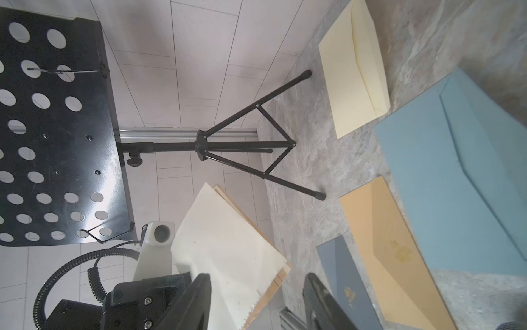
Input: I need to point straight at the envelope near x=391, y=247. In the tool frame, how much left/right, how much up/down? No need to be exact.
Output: right by 9 in, down by 6 in
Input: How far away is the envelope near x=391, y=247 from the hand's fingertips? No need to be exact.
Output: approximately 13 in
